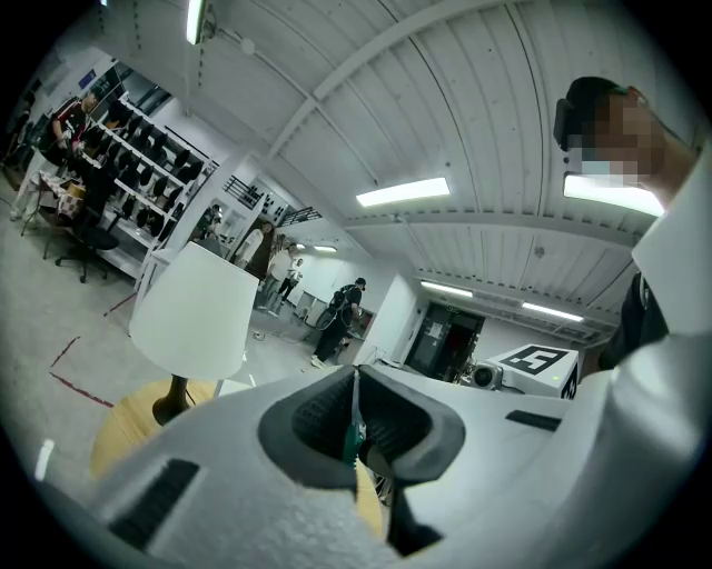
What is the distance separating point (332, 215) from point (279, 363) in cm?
301.8

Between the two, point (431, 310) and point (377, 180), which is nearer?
point (377, 180)

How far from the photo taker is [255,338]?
241.8 centimetres

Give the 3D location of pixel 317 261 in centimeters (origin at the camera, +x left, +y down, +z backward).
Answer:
(136.0, -77.6, -582.5)

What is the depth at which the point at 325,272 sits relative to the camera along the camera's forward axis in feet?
17.45

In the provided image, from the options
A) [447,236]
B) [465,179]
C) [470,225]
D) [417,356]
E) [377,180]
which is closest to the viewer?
[465,179]

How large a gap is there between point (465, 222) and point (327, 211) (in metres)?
2.65

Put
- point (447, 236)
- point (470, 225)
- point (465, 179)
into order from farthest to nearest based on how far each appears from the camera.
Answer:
point (447, 236)
point (470, 225)
point (465, 179)

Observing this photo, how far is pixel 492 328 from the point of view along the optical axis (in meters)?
4.08

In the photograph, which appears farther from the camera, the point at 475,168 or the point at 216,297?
the point at 475,168

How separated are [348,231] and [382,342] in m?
2.85

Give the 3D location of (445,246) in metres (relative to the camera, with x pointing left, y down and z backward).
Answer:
(-1.676, -0.706, -2.909)

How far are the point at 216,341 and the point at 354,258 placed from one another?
4.80 metres

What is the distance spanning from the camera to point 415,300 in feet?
15.56

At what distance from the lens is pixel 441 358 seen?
14.912ft

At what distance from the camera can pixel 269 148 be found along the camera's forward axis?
2297 millimetres

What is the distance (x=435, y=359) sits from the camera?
14.906 ft

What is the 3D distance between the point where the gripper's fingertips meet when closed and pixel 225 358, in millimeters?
247

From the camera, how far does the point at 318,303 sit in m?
4.60

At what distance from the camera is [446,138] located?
1.23m

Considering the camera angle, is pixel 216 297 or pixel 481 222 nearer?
pixel 216 297

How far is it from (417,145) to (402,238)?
2090 mm

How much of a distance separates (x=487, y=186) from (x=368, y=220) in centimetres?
215.0

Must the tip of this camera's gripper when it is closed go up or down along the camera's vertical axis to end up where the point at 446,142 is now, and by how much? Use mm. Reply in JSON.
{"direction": "up", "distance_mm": 1466}

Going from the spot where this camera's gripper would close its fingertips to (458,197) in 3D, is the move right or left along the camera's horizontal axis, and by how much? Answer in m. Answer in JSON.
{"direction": "right", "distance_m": 1.298}

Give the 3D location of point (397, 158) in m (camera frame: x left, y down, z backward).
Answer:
(-0.504, -1.525, -1.738)

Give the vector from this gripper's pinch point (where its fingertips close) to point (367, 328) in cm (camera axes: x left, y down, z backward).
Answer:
(-24.9, 95.1, -357.5)
